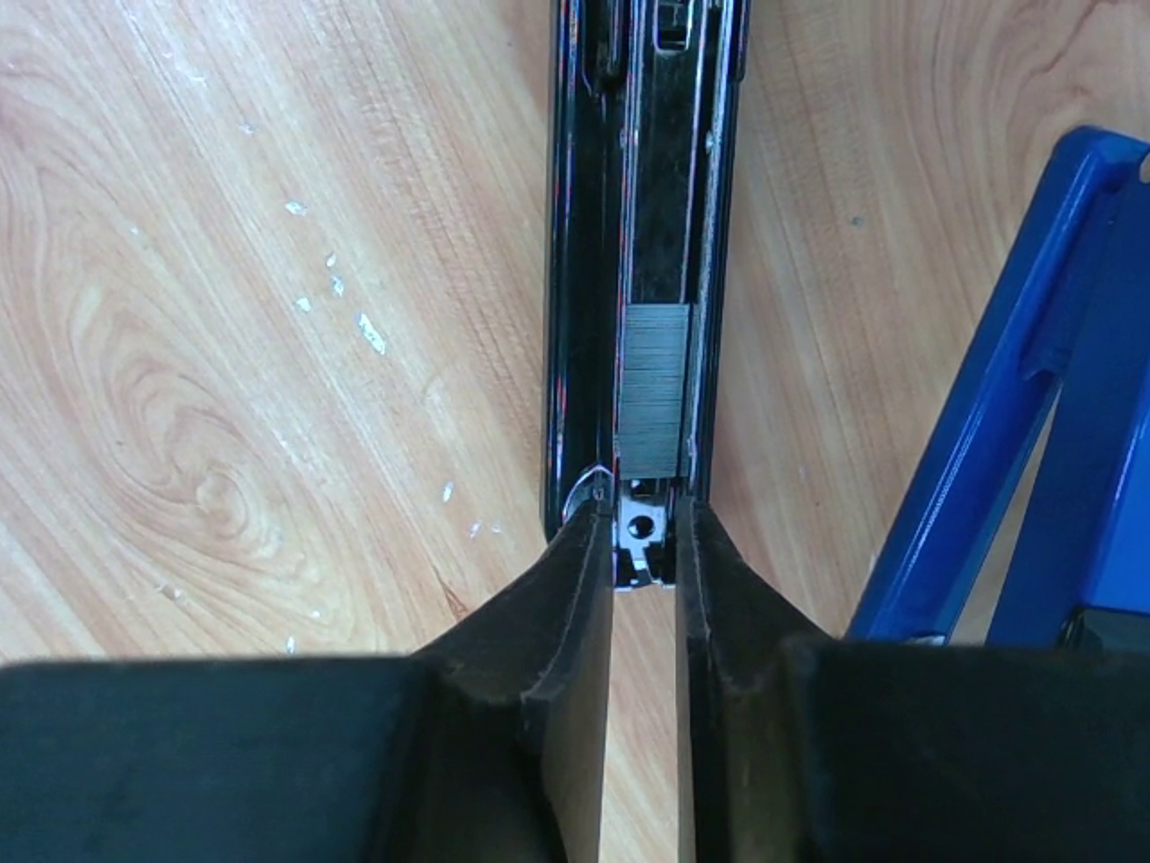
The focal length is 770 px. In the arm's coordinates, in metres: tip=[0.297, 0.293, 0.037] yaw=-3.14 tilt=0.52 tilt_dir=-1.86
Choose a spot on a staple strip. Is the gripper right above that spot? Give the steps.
Staple strip: pixel (658, 392)
Going straight down, the gripper lands at: (595, 469)
Offset right in the picture: about 0.009 m
Offset up in the picture: about 0.026 m
Picture right, in the arm's axes = (cos(yaw), sin(yaw)) = (cos(-3.14), sin(-3.14)) = (-1.000, -0.002)
Picture up, in the arm's axes = (-sin(yaw), cos(yaw)) = (0.002, -1.000)
Move = offset right * picture right + offset up * picture up = 0.009 * (-1.000, -0.002) + 0.026 * (0.002, -1.000) = (-0.009, -0.026) m
Target = tip + move = (0.297, 0.293) + (-0.009, -0.026) = (0.288, 0.267) m
Distance to move = sqrt((-0.009)^2 + (-0.026)^2) = 0.028 m
Lined up (within 0.02 m)? 0.028 >= 0.02, so no
